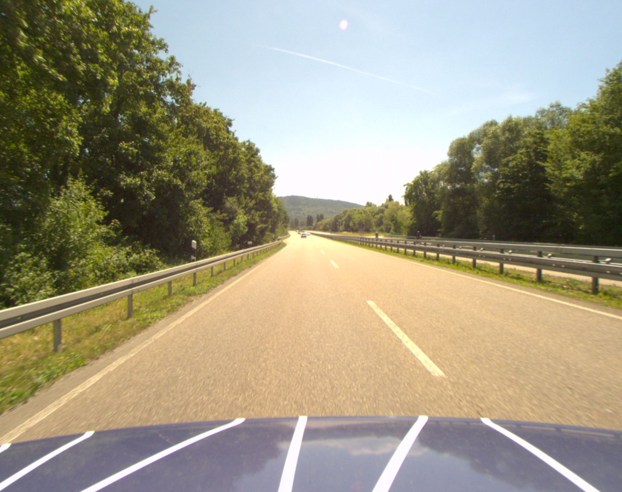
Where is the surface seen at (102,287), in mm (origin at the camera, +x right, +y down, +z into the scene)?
(-6154, 1233, 10326)

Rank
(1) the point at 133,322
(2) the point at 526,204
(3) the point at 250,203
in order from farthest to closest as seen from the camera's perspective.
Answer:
(2) the point at 526,204 > (3) the point at 250,203 > (1) the point at 133,322

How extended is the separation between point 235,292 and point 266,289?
1.00 meters

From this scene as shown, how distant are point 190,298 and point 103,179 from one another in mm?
6754

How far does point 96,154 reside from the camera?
41.2 feet

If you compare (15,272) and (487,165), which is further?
(487,165)

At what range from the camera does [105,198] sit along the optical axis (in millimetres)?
11795

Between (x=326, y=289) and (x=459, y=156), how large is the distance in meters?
46.5

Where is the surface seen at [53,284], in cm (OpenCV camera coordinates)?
(-603, 88, 816)

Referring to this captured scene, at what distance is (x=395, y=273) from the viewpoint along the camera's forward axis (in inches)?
558

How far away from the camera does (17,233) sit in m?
7.90

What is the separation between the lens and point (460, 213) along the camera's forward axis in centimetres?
5419

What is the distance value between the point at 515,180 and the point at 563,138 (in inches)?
216

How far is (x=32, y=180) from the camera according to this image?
28.0 feet

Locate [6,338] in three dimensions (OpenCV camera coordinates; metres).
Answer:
(-3.42, 1.03, 3.92)

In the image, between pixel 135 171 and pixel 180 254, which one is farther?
pixel 180 254

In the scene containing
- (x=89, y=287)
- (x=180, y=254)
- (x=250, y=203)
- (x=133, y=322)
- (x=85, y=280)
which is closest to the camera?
(x=133, y=322)

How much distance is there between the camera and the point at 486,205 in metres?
46.4

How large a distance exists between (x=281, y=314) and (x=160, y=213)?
917cm

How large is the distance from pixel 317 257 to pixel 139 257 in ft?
45.0

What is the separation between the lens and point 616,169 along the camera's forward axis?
977 inches

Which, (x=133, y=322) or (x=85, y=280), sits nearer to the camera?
(x=133, y=322)

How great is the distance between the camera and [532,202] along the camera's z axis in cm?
3523
